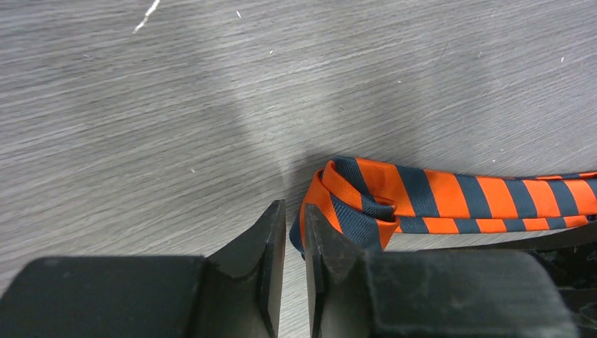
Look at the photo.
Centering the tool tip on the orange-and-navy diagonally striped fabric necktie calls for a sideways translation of 5.5 cm to the right.
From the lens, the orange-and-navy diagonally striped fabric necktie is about 19.7 cm away.
